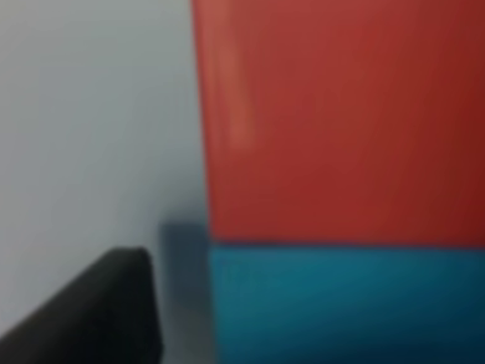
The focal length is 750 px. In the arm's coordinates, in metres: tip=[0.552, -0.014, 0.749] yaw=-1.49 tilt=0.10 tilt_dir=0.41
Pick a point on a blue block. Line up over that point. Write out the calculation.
Blue block: at (394, 317)
Where the gripper would land: (383, 282)
Error right in the picture ≈ 0.001 m
Error up in the picture ≈ 0.008 m (measured parallel to the ground, though from here the point appears below the landing spot)
Picture right, in the arm's axes = (cos(yaw), sin(yaw)) = (cos(-1.49), sin(-1.49)) = (0.081, -0.997)
Picture up, in the arm's axes = (-sin(yaw), cos(yaw)) = (0.997, 0.081)
Move = error right × picture right + error up × picture up = 0.001 × (0.081, -0.997) + 0.008 × (0.997, 0.081) = (0.008, 0.000) m
New position = tip + move = (0.552, -0.014) + (0.008, 0.000) = (0.560, -0.014) m
Length of the move = √(0.008² + 0.000²) = 0.008 m
Lined up before moving (within 0.02 m)? 0.008 < 0.02, so yes
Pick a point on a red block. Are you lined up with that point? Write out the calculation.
Red block: at (394, 47)
Where the gripper would land: (383, 282)
Error right in the picture ≈ 0.001 m
Error up in the picture ≈ 0.044 m
Picture right, in the arm's axes = (cos(yaw), sin(yaw)) = (cos(-1.49), sin(-1.49)) = (0.081, -0.997)
Picture up, in the arm's axes = (-sin(yaw), cos(yaw)) = (0.997, 0.081)
Move = error right × picture right + error up × picture up = 0.001 × (0.081, -0.997) + 0.044 × (0.997, 0.081) = (0.044, 0.003) m
New position = tip + move = (0.552, -0.014) + (0.044, 0.003) = (0.596, -0.011) m
Length of the move = √(0.044² + 0.003²) = 0.044 m
Lined up (within 0.02 m)? 0.044 ≥ 0.02, so no
